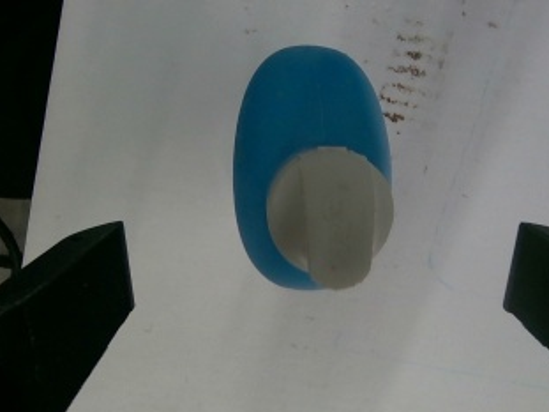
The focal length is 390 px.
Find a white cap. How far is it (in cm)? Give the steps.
Position in the image: (330, 204)
Opposite edges: (299, 267), (359, 155)
Size in the image = sqrt((359 - 299)^2 + (267 - 155)^2) = 127 px
Real size: about 3.3 cm
Depth = focal length * real size / size in the image = 390 * 3.3 / 127 = 10.1 cm
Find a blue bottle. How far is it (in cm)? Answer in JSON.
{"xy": [311, 168], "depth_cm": 9.7}
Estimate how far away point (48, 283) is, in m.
0.065
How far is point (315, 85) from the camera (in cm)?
11.7
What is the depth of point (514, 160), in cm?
29.4
